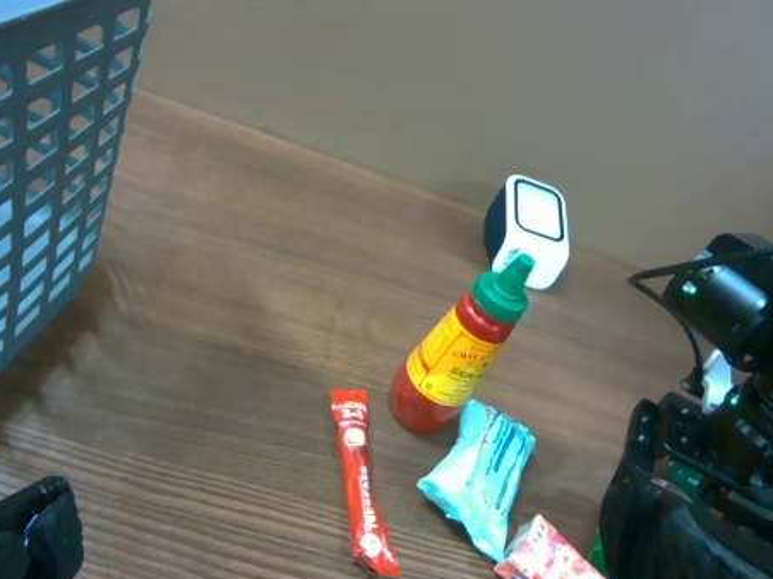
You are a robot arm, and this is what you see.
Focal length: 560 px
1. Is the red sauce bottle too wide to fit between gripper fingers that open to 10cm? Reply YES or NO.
NO
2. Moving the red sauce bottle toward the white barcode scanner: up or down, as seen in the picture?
up
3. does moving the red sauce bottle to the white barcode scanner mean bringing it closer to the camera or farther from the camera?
farther
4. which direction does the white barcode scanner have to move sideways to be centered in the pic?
left
